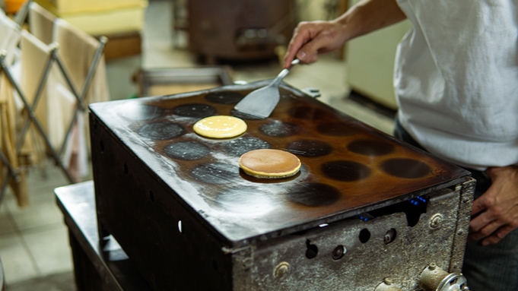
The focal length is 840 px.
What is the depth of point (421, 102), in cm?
166.8
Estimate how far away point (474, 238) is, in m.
1.65
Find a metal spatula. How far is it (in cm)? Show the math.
Pixel: (263, 97)
Edges: (246, 113), (298, 62)
Size in the image = sqrt((298 - 246)**2 + (113 - 62)**2) = 73 px
True size ~ 14.5 cm
Depth = focal length * true size / size in the image = 840 * 14.5 / 73 = 166.8 cm
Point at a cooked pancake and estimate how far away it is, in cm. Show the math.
Pixel: (269, 163)
Edges: (239, 162), (300, 165)
Size in the image = sqrt((300 - 239)**2 + (165 - 162)**2) = 61 px
True size ~ 10.0 cm
Depth = focal length * true size / size in the image = 840 * 10.0 / 61 = 137.7 cm
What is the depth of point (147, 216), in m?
1.43
